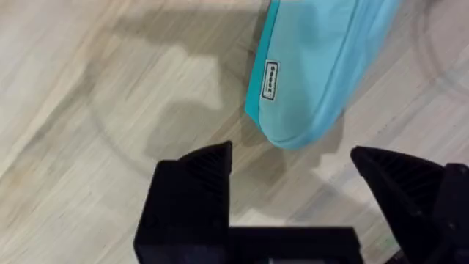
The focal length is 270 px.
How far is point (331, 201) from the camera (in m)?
0.321
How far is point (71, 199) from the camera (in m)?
0.292
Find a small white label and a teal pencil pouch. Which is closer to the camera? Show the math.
Small white label: at (272, 65), depth ≈ 23.2 cm
Teal pencil pouch: at (323, 37), depth ≈ 19.1 cm
Depths: 19.1 < 23.2
Closer to the camera: teal pencil pouch
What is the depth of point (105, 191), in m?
0.293
